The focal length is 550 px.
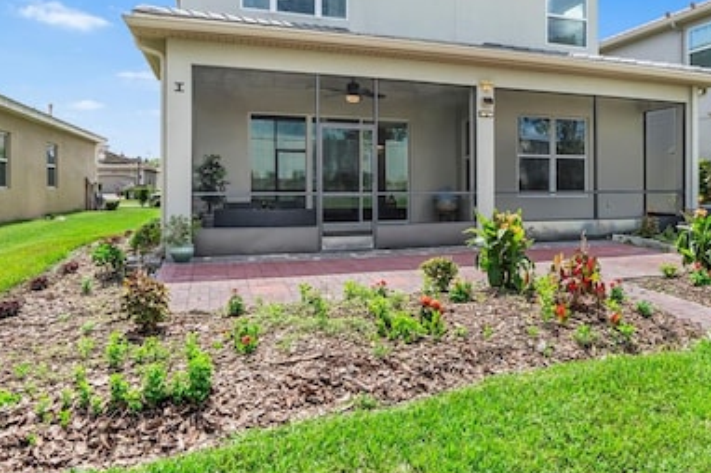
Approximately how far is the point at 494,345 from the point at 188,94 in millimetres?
6376

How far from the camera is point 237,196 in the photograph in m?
12.1

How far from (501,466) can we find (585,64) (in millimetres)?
9125

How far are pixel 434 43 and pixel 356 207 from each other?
15.5 ft

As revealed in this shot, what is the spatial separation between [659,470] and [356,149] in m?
10.5

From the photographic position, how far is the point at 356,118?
481 inches

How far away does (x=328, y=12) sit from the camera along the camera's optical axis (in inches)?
438

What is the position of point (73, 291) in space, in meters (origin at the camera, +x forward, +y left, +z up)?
(6.93, 3.16, -0.58)

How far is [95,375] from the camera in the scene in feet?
13.2

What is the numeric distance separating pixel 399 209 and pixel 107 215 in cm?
1240

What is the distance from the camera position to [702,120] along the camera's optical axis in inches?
625

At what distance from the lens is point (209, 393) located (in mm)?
3607

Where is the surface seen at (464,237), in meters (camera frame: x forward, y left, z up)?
(10.34, -2.10, -0.01)

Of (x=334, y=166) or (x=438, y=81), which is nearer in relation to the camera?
(x=438, y=81)

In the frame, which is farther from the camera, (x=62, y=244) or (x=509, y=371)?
(x=62, y=244)

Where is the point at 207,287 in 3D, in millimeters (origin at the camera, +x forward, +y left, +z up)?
(7077, 1739, -585)

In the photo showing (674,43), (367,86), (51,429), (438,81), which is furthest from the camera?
(674,43)

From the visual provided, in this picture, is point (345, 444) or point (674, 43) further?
point (674, 43)

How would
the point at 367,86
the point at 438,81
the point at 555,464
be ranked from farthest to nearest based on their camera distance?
the point at 367,86, the point at 438,81, the point at 555,464

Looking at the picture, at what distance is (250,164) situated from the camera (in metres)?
12.2

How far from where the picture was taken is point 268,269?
8355 mm

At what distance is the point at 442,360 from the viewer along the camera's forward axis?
13.4ft

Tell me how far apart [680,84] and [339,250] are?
810cm
